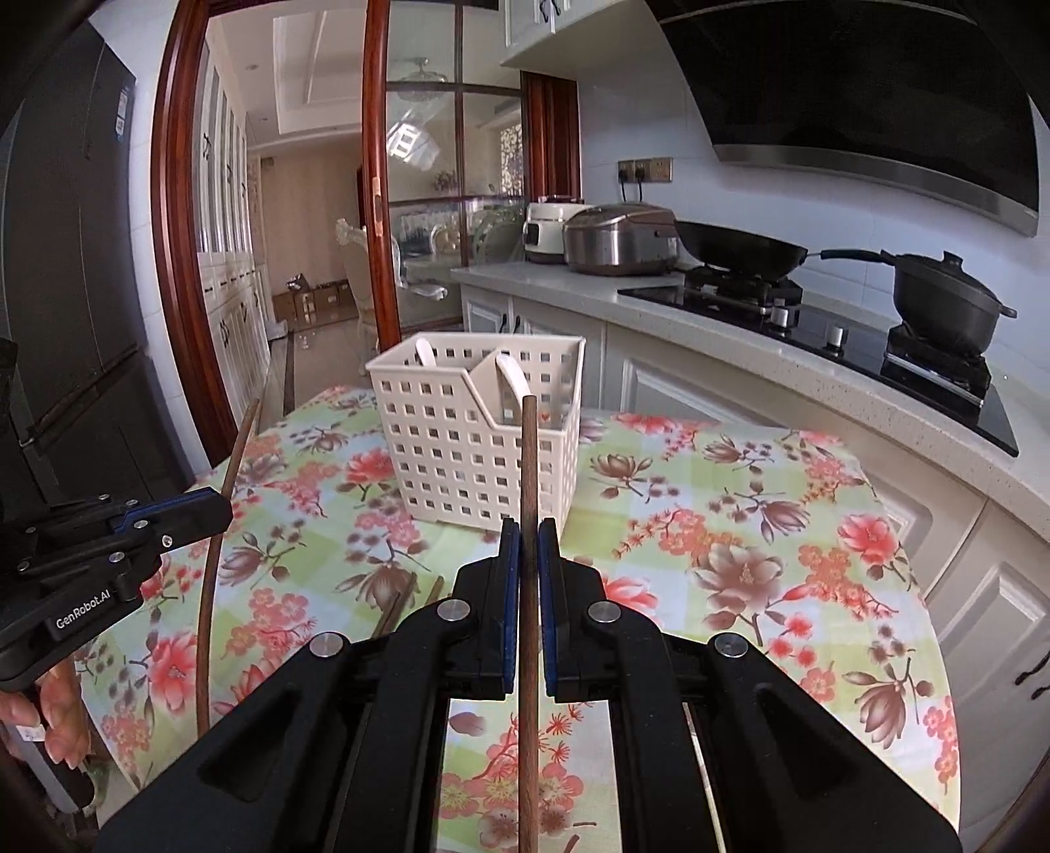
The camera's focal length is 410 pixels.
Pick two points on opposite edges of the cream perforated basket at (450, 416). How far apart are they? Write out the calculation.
Physical span ≈ 16.0 cm
Opposite edges: (470, 525), (476, 334)
Span in the image = √((476 − 470)² + (525 − 334)²) = 191 px
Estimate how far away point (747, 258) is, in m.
0.645
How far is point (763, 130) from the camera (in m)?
0.653
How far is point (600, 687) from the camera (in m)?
0.066
